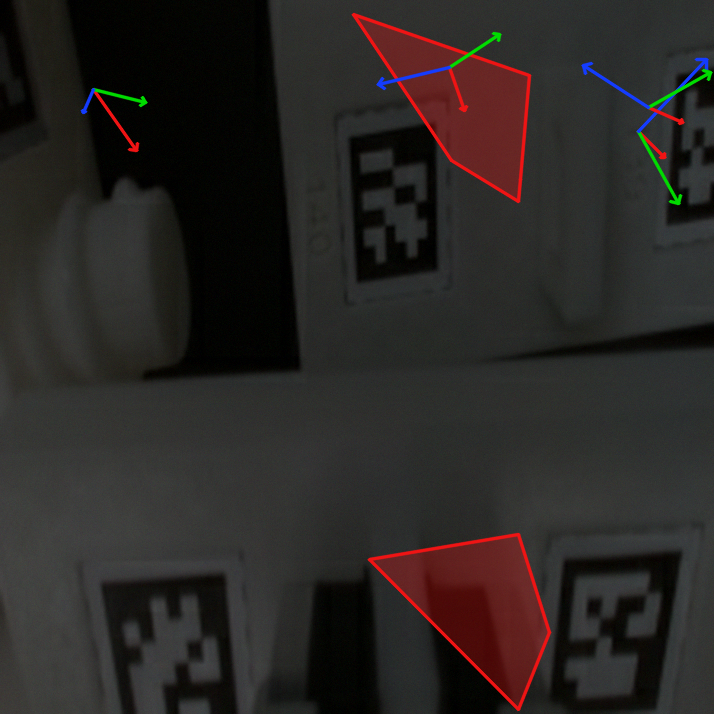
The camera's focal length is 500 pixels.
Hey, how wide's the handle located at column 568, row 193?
1.5 cm
